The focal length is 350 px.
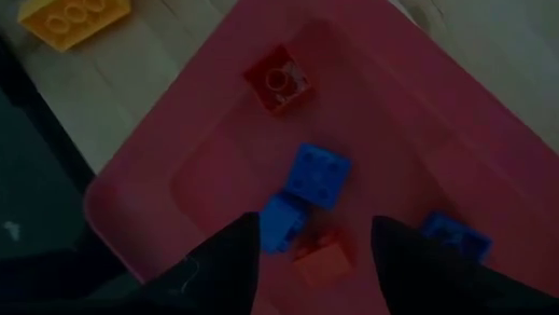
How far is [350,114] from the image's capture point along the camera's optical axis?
0.732 feet

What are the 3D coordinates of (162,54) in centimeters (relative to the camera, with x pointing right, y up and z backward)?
(-8.3, 7.3, -25.0)

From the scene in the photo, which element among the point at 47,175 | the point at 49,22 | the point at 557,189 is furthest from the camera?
the point at 47,175

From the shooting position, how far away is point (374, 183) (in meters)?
0.222

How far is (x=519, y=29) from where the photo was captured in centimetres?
19.8

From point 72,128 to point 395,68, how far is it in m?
0.240

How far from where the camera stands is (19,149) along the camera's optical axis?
28.2cm

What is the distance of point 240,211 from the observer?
24.4 centimetres

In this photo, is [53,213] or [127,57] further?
[53,213]

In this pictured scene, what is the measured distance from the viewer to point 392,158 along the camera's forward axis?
21.8 cm

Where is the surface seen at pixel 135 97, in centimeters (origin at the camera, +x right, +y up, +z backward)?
(-10.5, 4.3, -25.7)

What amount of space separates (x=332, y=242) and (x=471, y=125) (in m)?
0.109

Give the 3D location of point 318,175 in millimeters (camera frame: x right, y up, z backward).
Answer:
(23, -11, -207)

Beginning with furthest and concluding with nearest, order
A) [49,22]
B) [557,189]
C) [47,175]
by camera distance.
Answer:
[47,175] > [49,22] > [557,189]

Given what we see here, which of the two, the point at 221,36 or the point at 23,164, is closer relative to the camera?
the point at 221,36

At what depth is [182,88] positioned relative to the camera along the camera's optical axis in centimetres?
24.8

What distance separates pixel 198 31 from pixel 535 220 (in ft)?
0.804

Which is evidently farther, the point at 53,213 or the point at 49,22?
the point at 53,213

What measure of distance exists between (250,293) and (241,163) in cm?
15.6

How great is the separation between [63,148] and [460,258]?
0.289m

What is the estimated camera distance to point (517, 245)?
0.672 ft

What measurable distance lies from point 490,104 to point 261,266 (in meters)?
0.179

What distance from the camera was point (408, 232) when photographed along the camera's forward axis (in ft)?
0.291
